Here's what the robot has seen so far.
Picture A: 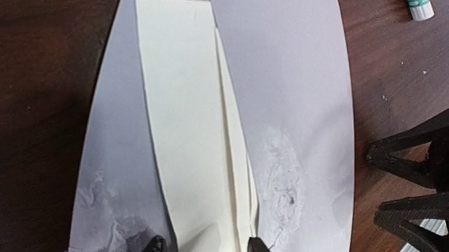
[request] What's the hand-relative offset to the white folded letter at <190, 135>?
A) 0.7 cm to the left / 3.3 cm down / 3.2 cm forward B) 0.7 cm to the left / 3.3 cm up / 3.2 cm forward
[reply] B
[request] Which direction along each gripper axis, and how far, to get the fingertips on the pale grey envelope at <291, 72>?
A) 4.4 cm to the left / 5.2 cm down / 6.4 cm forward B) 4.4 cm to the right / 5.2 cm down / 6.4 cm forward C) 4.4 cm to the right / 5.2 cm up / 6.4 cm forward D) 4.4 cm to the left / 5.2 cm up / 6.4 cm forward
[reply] C
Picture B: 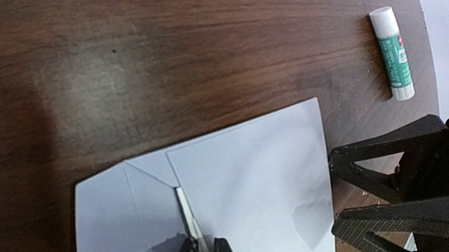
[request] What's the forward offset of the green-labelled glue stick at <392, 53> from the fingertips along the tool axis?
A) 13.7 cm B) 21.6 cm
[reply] A
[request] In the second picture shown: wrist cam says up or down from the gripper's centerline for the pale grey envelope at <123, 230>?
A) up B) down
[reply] A
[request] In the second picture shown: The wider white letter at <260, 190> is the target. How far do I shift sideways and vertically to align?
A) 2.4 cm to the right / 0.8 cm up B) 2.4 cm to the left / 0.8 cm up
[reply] A
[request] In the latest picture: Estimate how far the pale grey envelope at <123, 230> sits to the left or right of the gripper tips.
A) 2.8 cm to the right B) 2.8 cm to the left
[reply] B
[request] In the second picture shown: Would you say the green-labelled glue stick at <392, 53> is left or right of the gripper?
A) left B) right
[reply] B
